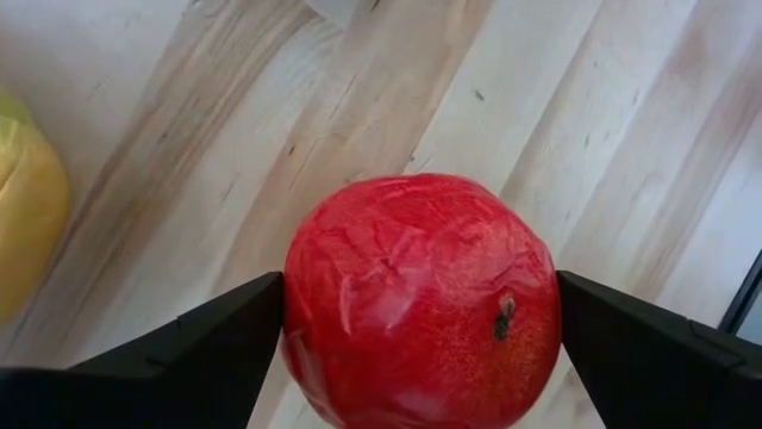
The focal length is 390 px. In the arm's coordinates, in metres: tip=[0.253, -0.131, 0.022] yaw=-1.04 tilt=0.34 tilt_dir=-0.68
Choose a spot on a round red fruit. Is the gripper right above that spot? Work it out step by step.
Round red fruit: pixel (416, 297)
Going straight down, the gripper lands at: (420, 285)
Error right in the picture: about -0.012 m
Error up in the picture: about 0.009 m, ignoring height (the point only appears below the landing spot because of the viewpoint)
Picture right, in the arm's axes = (cos(yaw), sin(yaw)) = (cos(-1.04), sin(-1.04)) = (0.506, -0.862)
Picture up, in the arm's axes = (-sin(yaw), cos(yaw)) = (0.862, 0.506)
Move = error right * picture right + error up * picture up = -0.012 * (0.506, -0.862) + 0.009 * (0.862, 0.506) = (0.002, 0.015) m
Goal = tip + move = (0.253, -0.131) + (0.002, 0.015) = (0.255, -0.116) m
Length of the move = sqrt(0.002^2 + 0.015^2) = 0.015 m
Lined up (within 0.02 m)? 0.015 < 0.02, so yes
